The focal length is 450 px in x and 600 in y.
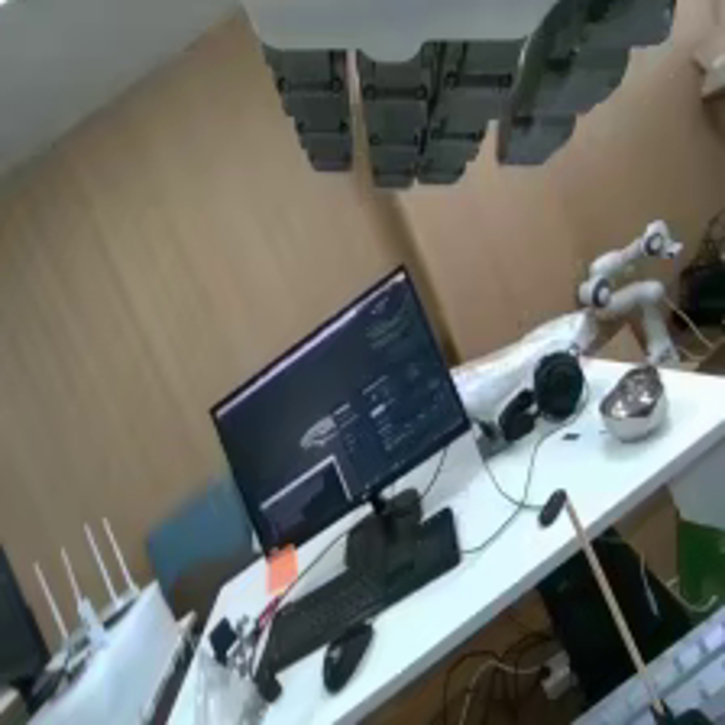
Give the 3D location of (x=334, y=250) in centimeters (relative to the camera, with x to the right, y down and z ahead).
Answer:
(-19.9, -51.3, 275.0)

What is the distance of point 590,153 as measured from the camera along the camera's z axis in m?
2.744

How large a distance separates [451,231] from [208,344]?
5.083 ft

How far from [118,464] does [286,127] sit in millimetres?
1859

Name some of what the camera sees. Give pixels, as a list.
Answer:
- chopstick (610,597)

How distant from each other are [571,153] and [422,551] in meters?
2.524

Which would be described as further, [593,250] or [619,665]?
[593,250]

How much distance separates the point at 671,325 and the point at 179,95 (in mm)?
3241

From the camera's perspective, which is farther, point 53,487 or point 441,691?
point 53,487

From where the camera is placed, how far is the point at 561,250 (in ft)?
8.792

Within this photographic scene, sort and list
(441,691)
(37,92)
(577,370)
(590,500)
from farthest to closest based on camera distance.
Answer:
(37,92)
(441,691)
(577,370)
(590,500)

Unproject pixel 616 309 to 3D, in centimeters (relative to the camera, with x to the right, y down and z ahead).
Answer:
(142.3, -22.2, 251.6)

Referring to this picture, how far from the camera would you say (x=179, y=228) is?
2.667 m

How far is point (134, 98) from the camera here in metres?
2.618

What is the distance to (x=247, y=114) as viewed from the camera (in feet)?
8.680

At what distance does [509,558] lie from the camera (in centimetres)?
73.1

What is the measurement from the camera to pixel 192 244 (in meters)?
2.677

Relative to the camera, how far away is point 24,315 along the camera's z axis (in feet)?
8.664
